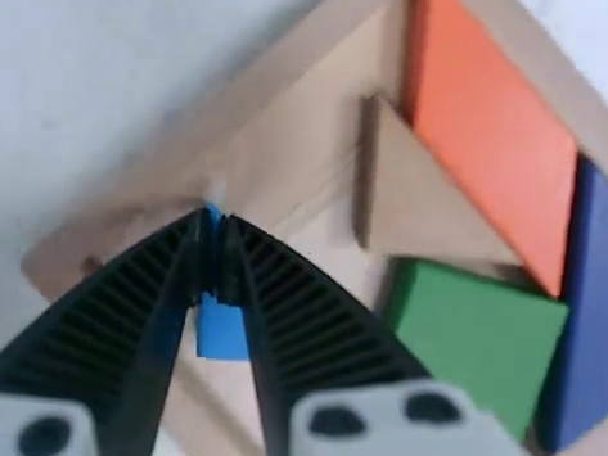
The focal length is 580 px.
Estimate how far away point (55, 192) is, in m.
0.129
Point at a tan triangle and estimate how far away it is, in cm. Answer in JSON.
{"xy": [413, 198], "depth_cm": 12.3}
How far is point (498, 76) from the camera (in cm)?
12.0
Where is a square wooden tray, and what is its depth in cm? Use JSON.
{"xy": [298, 55], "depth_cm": 12.3}
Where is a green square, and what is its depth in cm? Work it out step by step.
Location: (477, 332)
Edges: (383, 315), (546, 371)
Span in the image = √((546 - 383)² + (371 - 315)²) = 172 px
Physical span ≈ 3.6 cm
Depth = focal length · physical span / span in the image = 580 · 3.6 / 172 = 12.1 cm
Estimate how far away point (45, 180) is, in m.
0.129
